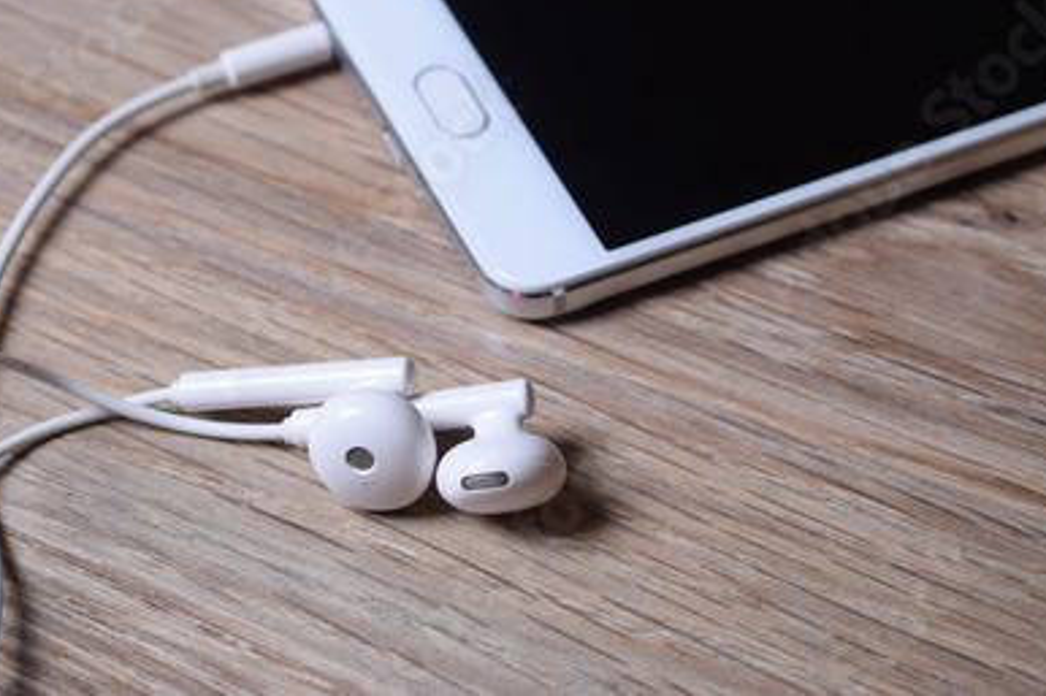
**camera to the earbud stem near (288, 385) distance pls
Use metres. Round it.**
~0.29 m

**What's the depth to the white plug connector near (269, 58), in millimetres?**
~329 mm

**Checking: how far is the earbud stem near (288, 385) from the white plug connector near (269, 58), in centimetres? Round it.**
~6 cm

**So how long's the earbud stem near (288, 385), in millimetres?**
~35 mm

